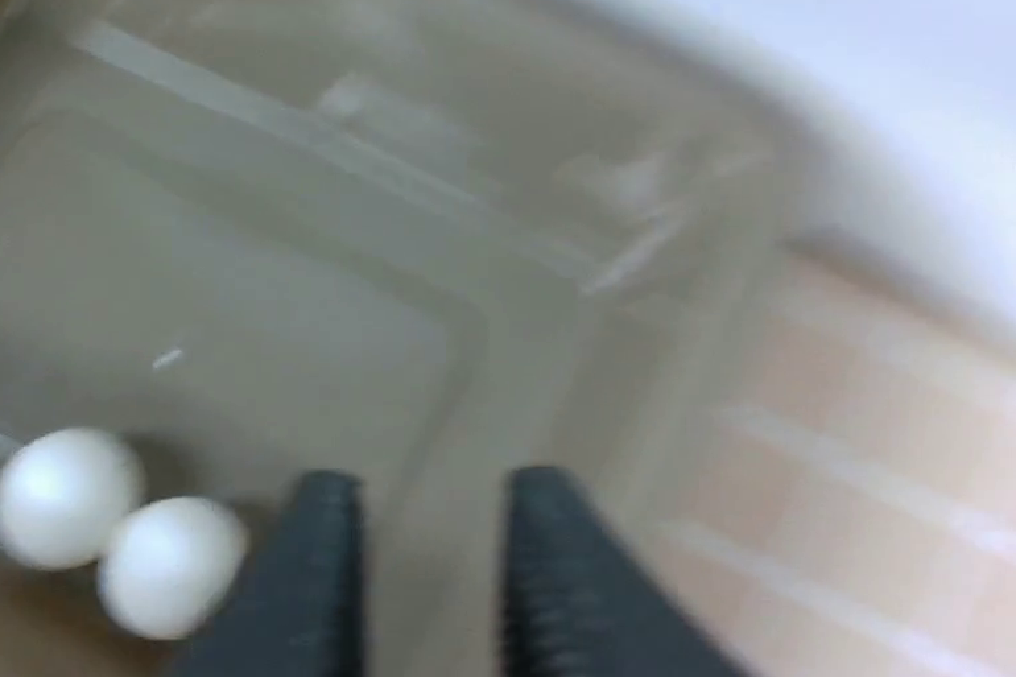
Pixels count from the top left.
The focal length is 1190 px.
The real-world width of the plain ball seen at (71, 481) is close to 1.5 in.
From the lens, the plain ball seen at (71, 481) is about 13.7 in away.
